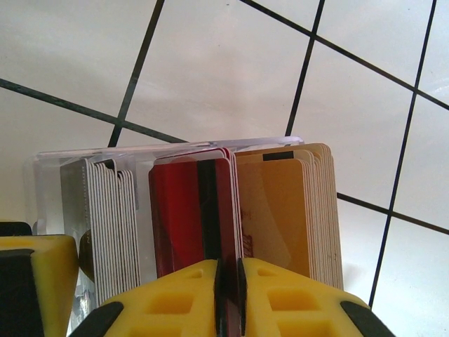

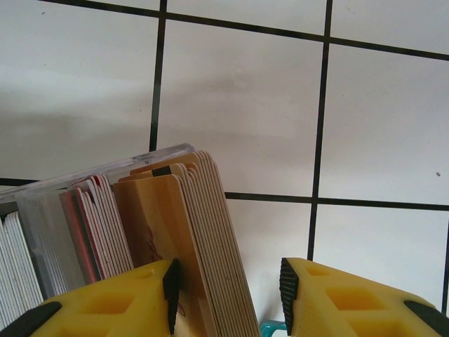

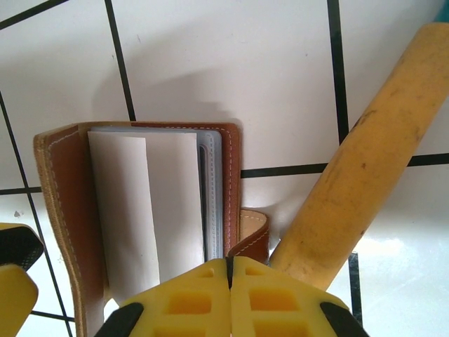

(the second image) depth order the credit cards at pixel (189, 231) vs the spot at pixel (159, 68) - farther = spot at pixel (159, 68)
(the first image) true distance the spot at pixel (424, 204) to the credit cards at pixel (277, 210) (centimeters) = 18.6
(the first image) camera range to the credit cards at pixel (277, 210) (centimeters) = 9.9
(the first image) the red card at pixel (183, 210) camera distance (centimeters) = 9.9
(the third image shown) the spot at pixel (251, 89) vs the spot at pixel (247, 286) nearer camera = spot at pixel (247, 286)
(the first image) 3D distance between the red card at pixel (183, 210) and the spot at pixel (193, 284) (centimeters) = 3.2
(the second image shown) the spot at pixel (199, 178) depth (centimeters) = 8.7
